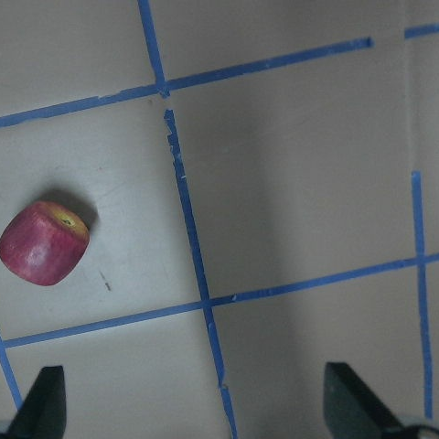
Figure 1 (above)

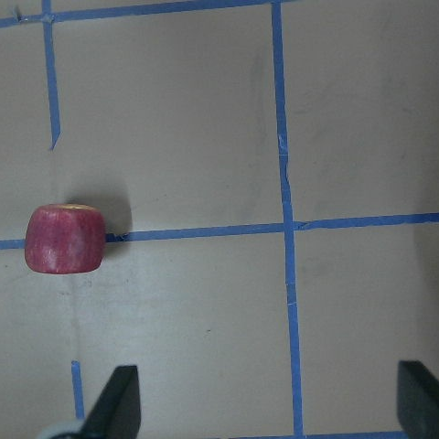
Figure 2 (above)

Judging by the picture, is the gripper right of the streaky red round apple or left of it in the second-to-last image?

right

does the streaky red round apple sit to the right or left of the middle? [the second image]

left

